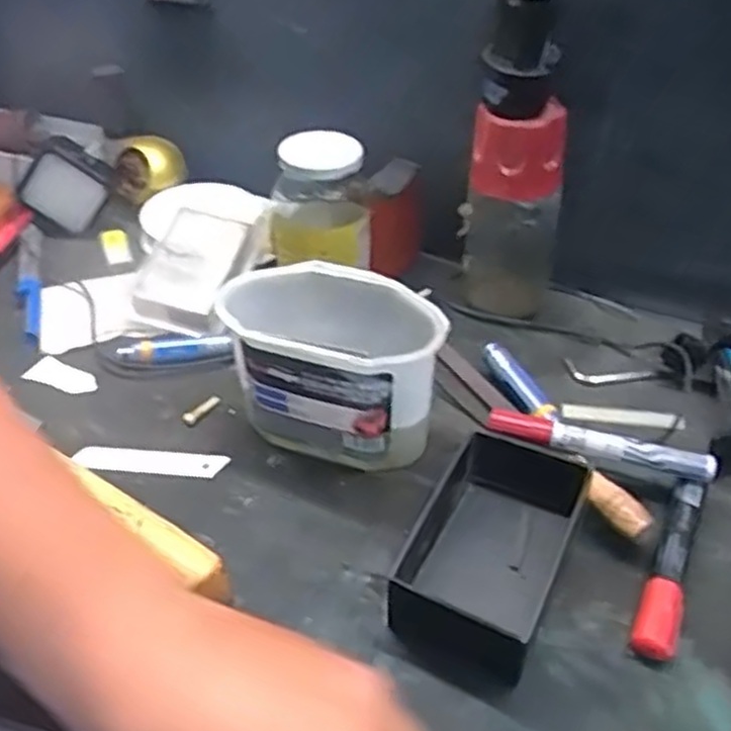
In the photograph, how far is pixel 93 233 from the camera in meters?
0.747

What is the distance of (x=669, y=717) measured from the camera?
1.332 feet

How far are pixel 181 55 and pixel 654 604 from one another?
1.889 ft

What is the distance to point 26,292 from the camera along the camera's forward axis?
2.191ft

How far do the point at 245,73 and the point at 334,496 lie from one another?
0.388 meters

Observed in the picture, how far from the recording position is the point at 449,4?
54.6cm

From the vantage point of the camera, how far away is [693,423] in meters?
0.541

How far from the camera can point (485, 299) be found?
27.87 inches

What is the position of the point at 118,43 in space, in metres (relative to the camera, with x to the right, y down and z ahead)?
(-0.224, -0.291, 0.717)

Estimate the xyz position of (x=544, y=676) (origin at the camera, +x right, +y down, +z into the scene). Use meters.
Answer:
(0.092, 0.160, 0.416)

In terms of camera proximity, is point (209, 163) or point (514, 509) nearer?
point (514, 509)

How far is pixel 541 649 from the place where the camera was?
1.415 feet

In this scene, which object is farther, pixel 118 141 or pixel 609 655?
pixel 118 141

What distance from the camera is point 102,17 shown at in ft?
2.320

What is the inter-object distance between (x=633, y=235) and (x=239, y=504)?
1.219ft

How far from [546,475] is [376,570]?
0.117 metres

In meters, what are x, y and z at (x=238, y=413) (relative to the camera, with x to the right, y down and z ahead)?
(-0.092, 0.034, 0.572)

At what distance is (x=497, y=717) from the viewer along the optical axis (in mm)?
396

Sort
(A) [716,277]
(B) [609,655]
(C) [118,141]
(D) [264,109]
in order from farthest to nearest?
(C) [118,141] → (D) [264,109] → (A) [716,277] → (B) [609,655]

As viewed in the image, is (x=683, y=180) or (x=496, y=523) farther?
(x=683, y=180)

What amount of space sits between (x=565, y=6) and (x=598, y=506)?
13.15 inches

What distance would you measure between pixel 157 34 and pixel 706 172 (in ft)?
1.538

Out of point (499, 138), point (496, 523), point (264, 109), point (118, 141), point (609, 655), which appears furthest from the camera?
point (118, 141)
